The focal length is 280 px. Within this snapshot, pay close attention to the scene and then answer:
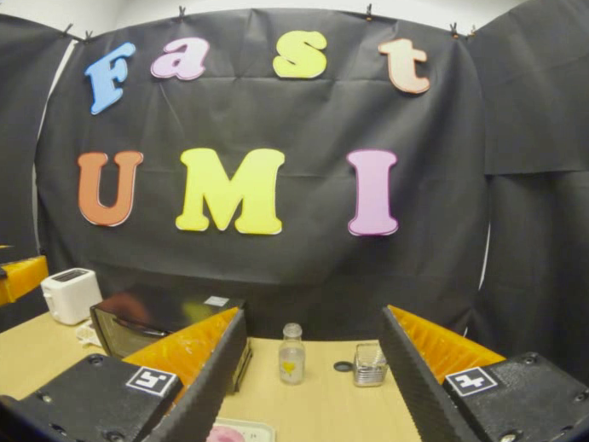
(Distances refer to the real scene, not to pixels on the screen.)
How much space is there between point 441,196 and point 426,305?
1.401 ft

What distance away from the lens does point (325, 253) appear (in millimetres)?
847

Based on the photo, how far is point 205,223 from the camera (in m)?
0.87

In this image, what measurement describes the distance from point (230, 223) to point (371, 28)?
3.538ft

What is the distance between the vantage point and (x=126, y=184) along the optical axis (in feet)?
2.79

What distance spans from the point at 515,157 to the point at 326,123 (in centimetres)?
66.3

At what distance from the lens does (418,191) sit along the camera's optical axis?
33.10 inches

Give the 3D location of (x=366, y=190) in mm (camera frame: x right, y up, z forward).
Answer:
(225, 107, 837)

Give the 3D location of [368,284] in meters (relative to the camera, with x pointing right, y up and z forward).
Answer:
(0.237, -0.235, 0.842)

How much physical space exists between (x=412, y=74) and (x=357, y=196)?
60.5 cm

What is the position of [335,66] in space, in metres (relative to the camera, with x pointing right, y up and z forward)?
(0.147, 0.652, 0.867)

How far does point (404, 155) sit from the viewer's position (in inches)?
32.45

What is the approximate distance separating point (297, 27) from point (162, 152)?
789mm

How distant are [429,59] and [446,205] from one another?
2.281ft

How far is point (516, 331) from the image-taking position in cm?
56.5

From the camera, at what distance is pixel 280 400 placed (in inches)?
18.71

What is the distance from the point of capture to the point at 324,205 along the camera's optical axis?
850 mm

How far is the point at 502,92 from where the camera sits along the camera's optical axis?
0.67 metres
